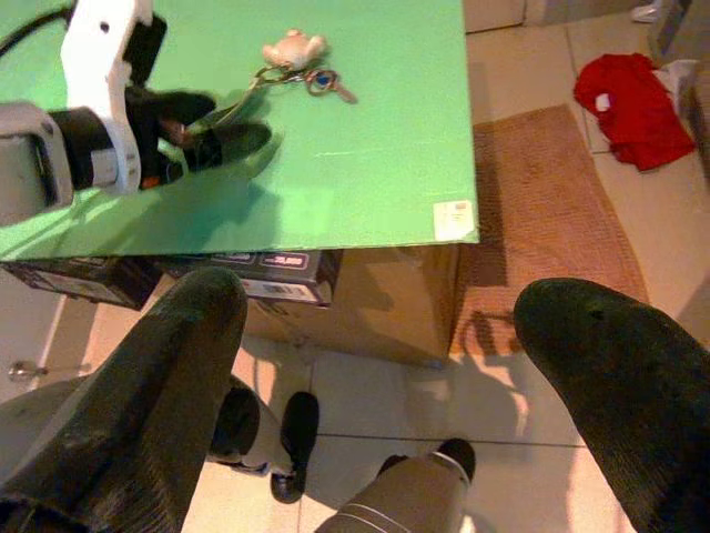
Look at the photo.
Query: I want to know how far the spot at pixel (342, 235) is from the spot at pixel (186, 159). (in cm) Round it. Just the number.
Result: 14
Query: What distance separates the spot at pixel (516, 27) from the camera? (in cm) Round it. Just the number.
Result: 99
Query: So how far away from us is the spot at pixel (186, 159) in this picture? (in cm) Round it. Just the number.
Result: 34
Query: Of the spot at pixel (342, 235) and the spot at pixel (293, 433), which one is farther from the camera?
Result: spot at pixel (293, 433)
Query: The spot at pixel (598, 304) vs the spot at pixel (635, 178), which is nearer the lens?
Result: spot at pixel (598, 304)
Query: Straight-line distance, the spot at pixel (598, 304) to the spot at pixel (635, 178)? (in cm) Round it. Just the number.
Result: 87
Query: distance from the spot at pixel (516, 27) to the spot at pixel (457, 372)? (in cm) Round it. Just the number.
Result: 78
